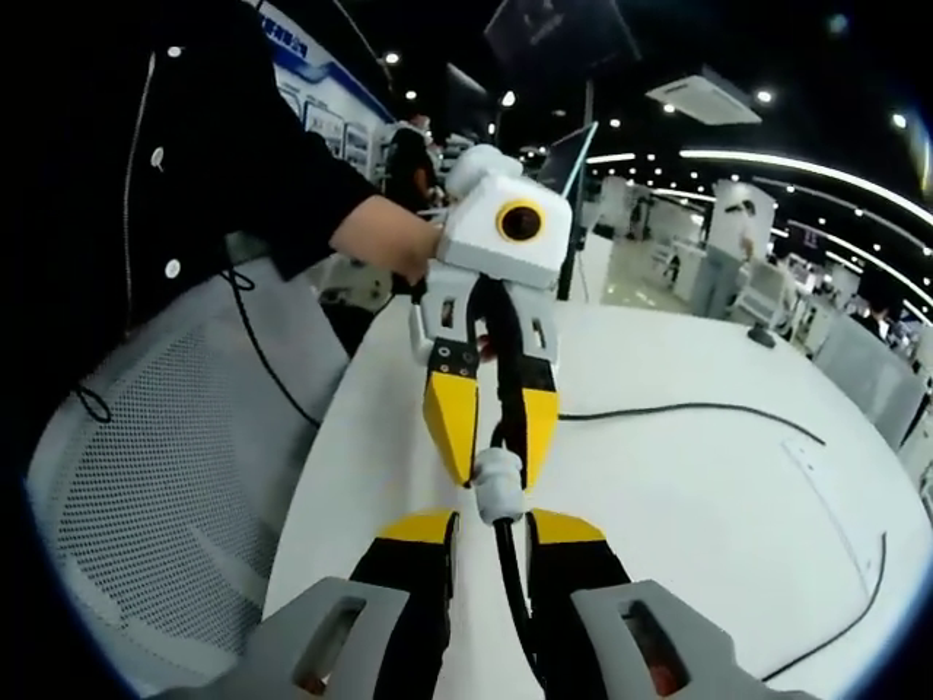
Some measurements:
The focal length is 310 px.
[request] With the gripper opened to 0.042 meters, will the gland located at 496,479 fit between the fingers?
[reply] Yes
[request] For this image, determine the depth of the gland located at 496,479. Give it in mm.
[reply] 120
